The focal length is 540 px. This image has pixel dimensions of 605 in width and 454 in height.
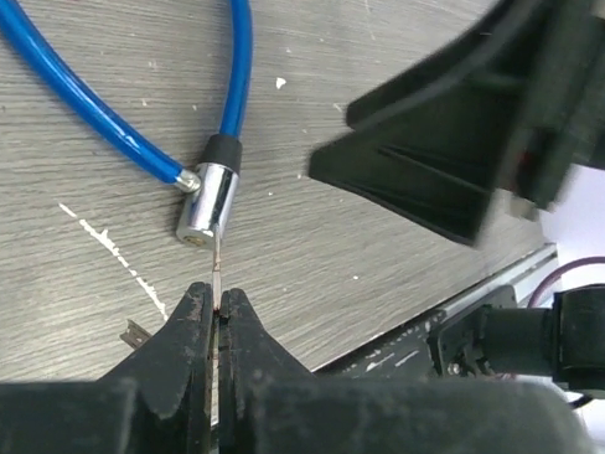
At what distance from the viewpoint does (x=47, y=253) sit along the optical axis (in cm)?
21.8

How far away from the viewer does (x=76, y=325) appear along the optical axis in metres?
0.225

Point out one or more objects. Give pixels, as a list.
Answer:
- thin silvery key (216, 267)
- blue cable (68, 83)

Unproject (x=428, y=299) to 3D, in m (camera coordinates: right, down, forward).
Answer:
(0.108, 0.064, 0.492)

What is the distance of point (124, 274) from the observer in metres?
0.247

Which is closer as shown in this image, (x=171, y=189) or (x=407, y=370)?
(x=171, y=189)

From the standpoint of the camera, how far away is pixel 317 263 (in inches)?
14.54

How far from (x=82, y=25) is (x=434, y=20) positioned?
0.414 meters

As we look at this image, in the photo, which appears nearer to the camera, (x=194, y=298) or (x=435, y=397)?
(x=435, y=397)

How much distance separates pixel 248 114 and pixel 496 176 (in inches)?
6.54

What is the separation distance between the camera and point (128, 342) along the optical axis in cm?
23.8

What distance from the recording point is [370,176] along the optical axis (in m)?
0.238

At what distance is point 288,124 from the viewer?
361 millimetres

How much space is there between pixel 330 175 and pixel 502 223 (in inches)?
18.47

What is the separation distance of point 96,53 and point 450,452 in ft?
0.851

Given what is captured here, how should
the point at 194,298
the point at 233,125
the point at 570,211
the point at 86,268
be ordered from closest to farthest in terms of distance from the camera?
the point at 194,298 → the point at 86,268 → the point at 233,125 → the point at 570,211

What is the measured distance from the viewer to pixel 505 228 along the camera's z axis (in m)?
0.662

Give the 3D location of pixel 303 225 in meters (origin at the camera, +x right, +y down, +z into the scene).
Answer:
(-0.001, -0.001, 0.361)
